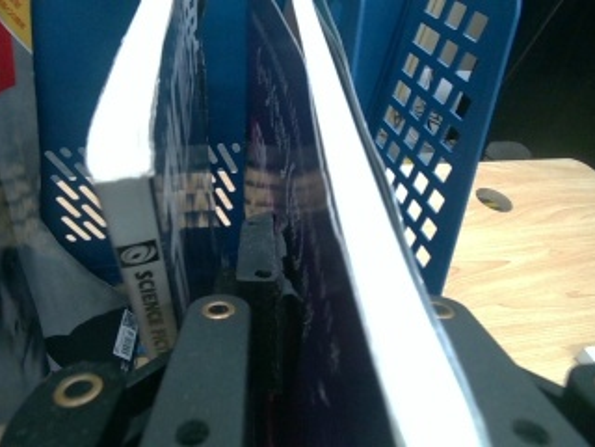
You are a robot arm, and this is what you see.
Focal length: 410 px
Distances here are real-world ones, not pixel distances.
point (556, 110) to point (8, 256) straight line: 1829 millimetres.
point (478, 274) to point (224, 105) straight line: 335 millimetres.
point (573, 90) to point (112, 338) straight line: 1755 millimetres.
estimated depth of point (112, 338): 284 millimetres.
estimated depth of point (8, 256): 191 millimetres.
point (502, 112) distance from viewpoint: 1589 millimetres.
